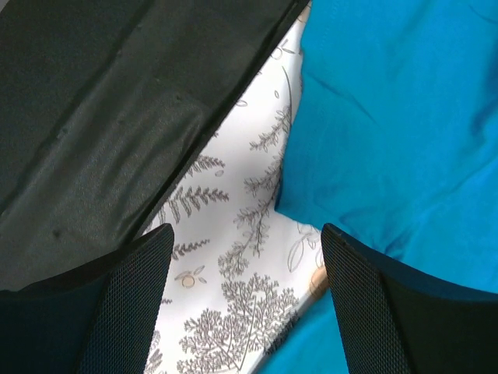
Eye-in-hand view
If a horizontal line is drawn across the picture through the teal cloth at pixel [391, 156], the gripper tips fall below it.
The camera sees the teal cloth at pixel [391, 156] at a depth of 8 inches.
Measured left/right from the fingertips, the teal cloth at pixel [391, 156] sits 4 inches right.
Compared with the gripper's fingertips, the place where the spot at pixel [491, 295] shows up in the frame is lower.
